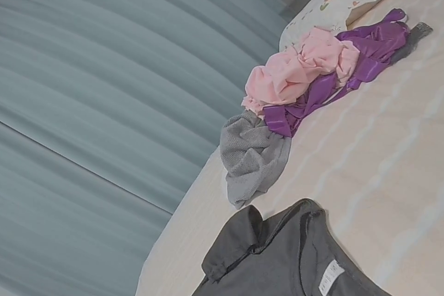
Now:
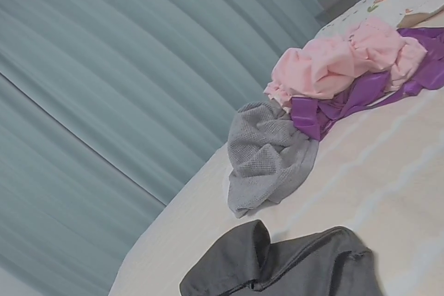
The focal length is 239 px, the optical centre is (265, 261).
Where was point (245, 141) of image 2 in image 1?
[233, 149]
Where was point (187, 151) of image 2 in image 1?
[183, 161]
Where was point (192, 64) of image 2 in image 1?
[173, 79]
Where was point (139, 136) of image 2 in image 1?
[137, 153]
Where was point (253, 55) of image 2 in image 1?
[230, 62]
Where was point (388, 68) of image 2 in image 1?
[334, 70]
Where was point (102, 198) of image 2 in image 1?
[112, 217]
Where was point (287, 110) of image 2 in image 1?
[262, 117]
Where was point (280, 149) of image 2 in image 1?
[260, 150]
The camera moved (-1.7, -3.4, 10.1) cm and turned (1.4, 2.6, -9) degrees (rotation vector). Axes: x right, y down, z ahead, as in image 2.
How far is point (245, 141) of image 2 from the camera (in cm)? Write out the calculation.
Match in image 1: (233, 149)
Lens distortion: too large to triangulate
Depth ≈ 32.3 cm
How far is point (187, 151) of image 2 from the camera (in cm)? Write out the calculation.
Match in image 1: (183, 161)
Lens distortion: too large to triangulate
Depth ≈ 137.8 cm
